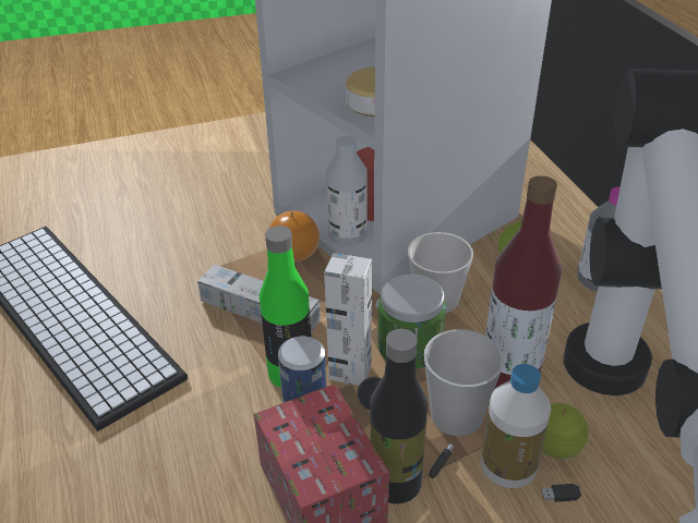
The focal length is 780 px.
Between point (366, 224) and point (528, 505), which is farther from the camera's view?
point (366, 224)

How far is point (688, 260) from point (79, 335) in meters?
0.776

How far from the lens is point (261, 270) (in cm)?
119.7

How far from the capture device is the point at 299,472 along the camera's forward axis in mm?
800

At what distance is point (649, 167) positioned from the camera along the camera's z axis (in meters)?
0.816

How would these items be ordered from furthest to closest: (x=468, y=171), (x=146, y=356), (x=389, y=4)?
(x=468, y=171), (x=146, y=356), (x=389, y=4)

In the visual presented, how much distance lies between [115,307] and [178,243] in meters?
0.181

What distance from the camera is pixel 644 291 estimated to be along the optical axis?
912 millimetres

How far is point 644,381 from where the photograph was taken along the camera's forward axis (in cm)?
100.4

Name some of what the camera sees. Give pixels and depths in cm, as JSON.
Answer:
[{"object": "bottle", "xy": [526, 284], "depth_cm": 87.8}, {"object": "box", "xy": [322, 461], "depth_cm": 81.0}, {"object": "plug", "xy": [441, 461], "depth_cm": 90.9}]

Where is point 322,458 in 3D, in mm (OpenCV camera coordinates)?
(-28, 205, 813)

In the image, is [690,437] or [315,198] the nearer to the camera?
[690,437]

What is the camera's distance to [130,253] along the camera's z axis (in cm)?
123.7

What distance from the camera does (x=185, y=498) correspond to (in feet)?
2.916

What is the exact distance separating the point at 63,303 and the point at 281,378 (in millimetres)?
413

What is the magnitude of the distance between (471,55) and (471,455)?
0.507 m

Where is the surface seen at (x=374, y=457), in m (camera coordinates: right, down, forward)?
(0.027, 0.204, 0.813)

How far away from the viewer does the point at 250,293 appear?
1.096 m
